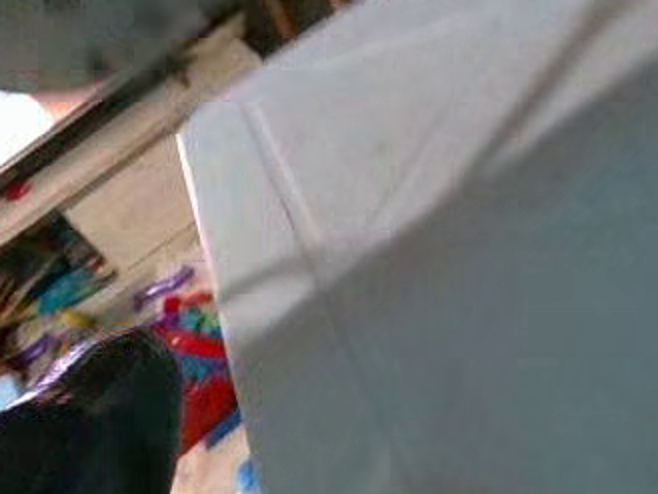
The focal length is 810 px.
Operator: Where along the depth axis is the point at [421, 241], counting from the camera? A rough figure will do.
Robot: 0.22m
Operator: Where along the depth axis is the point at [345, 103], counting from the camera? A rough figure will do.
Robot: 0.32m
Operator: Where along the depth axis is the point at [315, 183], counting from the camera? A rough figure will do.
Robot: 0.29m
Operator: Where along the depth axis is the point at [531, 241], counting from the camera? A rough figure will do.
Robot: 0.20m
